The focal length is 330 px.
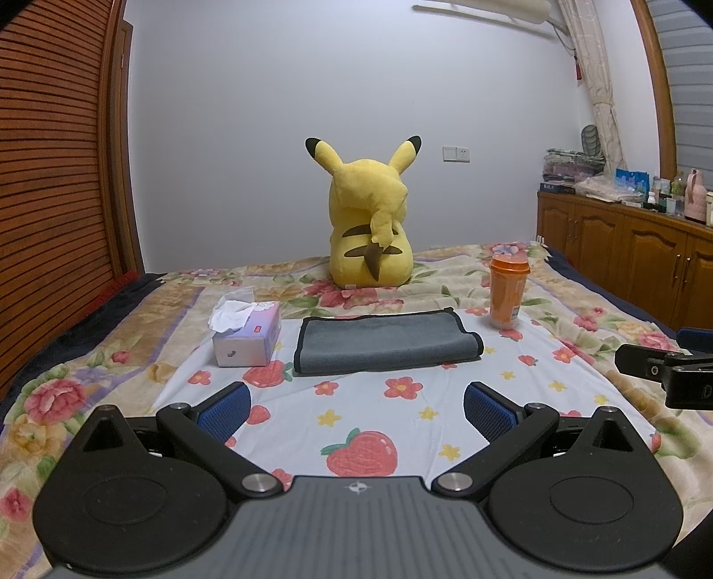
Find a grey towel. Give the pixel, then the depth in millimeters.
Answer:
(385, 343), 541 millimeters

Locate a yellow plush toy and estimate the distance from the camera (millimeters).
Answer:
[367,223], 858 millimeters

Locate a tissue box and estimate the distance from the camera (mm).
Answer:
[247, 334], 498 mm

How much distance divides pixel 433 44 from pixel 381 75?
0.403m

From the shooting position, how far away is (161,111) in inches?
56.41

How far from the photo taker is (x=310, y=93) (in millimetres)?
1532

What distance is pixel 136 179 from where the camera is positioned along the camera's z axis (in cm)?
156.6

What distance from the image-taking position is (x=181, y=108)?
1451mm

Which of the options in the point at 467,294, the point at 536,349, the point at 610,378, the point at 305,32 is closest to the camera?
the point at 610,378

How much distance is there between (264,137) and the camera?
1.598m

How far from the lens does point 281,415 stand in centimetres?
39.8

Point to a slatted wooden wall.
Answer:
[58,178]

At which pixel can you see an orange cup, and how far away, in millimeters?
(508, 289), 573 millimeters

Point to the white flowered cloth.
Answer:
(356, 401)

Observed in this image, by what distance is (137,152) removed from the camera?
59.14 inches

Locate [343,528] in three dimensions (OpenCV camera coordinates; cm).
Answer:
(-0.3, 3.5, 4.5)

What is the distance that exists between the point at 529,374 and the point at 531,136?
191.4 cm

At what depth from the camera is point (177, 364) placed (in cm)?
53.8

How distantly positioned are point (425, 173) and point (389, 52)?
0.775 m

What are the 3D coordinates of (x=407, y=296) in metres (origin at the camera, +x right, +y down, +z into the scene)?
(0.117, -0.029, 0.821)

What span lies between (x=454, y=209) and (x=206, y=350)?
5.551ft

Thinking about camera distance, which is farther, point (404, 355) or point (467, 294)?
point (467, 294)

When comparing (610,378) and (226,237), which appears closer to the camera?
(610,378)
